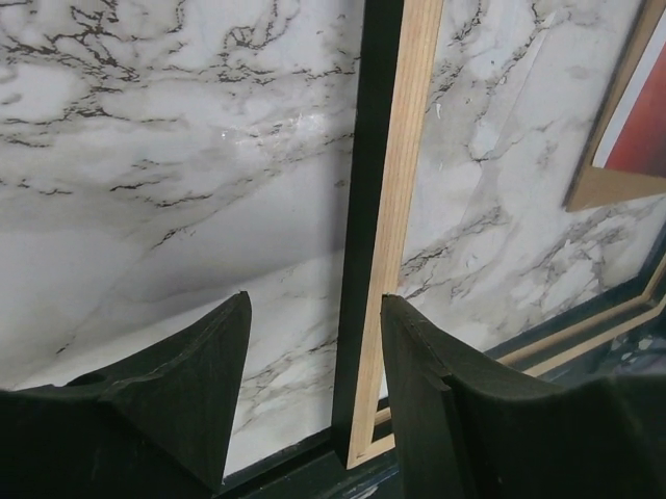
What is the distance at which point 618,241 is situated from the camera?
314mm

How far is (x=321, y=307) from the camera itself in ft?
0.613

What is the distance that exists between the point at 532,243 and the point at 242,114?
0.199m

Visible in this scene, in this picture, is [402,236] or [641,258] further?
[641,258]

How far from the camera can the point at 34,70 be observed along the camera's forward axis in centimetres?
9.9

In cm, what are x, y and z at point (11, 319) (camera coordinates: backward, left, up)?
(-12.3, 9.9, -2.0)

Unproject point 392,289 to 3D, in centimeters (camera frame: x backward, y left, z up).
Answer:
(-17.3, -2.4, -1.5)

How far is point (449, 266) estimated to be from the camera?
8.68 inches

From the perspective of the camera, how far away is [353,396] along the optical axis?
0.662 ft

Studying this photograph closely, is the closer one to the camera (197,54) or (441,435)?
(441,435)

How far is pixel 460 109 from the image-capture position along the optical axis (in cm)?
17.2

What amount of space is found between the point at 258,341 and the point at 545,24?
0.606ft

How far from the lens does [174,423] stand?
62 mm

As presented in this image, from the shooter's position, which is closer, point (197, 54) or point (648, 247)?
point (197, 54)

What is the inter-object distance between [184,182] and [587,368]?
1.412 feet

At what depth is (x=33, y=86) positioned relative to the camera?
10.0 centimetres

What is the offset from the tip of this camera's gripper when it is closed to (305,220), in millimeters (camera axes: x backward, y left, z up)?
(-11, 6, 32)

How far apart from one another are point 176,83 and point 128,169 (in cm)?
2.9

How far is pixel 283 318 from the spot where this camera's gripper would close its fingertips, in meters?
0.035

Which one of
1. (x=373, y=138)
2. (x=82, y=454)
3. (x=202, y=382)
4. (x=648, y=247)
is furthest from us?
(x=648, y=247)

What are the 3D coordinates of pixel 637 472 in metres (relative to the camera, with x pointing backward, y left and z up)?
(-0.030, -0.022, -0.016)

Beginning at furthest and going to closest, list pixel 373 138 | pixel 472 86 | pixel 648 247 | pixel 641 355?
pixel 641 355
pixel 648 247
pixel 472 86
pixel 373 138

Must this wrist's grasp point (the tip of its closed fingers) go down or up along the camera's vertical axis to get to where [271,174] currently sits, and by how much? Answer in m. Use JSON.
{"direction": "up", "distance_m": 0.047}

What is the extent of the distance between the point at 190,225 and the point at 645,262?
1.303ft

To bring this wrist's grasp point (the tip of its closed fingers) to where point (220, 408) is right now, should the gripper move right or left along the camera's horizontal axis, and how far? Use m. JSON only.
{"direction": "left", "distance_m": 0.019}

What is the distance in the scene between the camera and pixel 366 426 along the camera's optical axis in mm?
217

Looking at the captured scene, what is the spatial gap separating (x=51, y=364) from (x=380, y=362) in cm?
11.1
